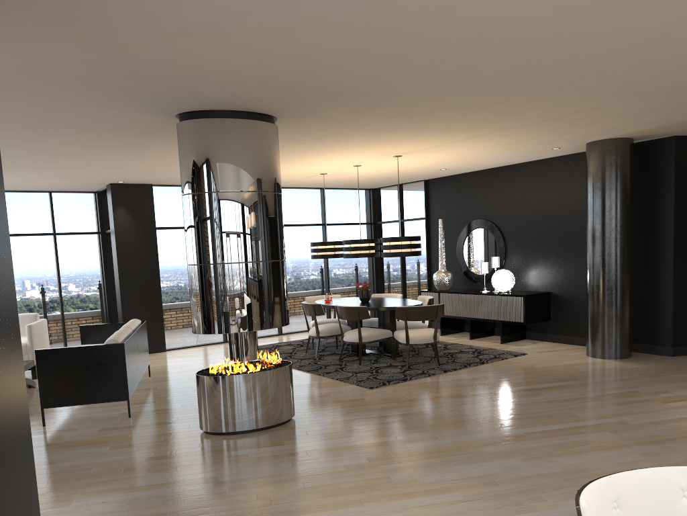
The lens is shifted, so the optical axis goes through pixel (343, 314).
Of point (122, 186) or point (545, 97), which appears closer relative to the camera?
point (545, 97)

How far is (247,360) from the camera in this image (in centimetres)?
525

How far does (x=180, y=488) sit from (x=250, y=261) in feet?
6.40

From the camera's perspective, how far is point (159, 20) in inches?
116

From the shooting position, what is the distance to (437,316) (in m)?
7.48

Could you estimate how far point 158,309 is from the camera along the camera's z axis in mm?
9717

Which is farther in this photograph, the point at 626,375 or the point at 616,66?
the point at 626,375

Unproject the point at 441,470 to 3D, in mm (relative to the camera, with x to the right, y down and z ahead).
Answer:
(683, 1082, 4118)

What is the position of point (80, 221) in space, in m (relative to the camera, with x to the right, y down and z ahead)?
(-4.51, -1.60, 10.16)

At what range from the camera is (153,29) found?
10.0 ft

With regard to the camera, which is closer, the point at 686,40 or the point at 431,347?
the point at 686,40

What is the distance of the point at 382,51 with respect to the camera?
3.59 meters

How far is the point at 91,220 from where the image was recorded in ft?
33.7

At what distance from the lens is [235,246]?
16.3 ft

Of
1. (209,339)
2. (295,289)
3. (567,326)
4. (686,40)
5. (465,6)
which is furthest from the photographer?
(295,289)

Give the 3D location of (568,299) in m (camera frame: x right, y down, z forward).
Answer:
(3.29, -0.23, 8.67)

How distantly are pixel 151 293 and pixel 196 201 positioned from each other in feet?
16.8

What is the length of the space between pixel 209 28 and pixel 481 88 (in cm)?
231

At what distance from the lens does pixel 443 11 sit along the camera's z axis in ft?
9.90

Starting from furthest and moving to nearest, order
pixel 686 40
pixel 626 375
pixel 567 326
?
pixel 567 326 > pixel 626 375 > pixel 686 40

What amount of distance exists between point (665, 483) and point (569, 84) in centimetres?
339

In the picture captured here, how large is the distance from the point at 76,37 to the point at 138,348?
167 inches

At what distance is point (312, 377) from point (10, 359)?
5039 mm
